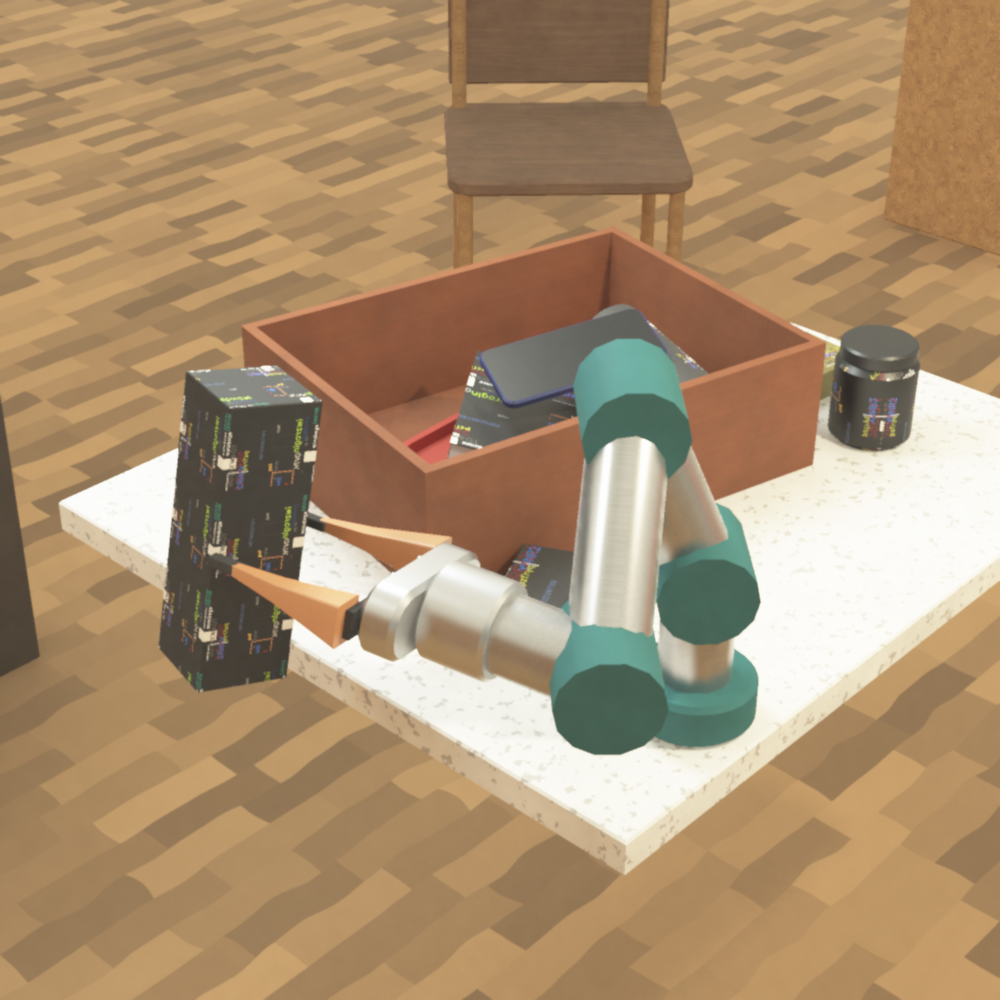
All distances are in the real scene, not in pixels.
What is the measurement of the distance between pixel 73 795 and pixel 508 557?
50.41 inches

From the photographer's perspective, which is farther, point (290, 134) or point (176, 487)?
point (290, 134)

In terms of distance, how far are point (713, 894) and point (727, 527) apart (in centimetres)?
123.2

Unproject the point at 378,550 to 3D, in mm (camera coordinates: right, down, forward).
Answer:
(-82, 34, 1255)

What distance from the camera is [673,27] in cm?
558.2

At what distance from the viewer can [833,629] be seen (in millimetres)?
1416

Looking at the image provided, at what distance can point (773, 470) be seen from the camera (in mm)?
1604

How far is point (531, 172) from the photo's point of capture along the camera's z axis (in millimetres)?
3297

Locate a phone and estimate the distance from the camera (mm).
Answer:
[557,357], 1575 mm

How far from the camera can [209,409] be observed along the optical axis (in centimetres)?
118.6

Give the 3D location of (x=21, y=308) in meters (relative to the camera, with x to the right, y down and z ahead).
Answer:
(-1.001, -0.401, 3.870)

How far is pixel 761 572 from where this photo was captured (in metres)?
1.483

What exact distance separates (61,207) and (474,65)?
4.149ft

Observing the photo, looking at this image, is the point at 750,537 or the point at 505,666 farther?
the point at 750,537

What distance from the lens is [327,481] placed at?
1.532 metres

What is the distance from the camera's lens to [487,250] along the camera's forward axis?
4.143m

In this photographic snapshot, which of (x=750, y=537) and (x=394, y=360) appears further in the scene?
(x=394, y=360)

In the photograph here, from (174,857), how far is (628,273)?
1107 mm

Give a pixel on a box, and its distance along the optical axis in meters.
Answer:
(237, 519), 1.202 meters
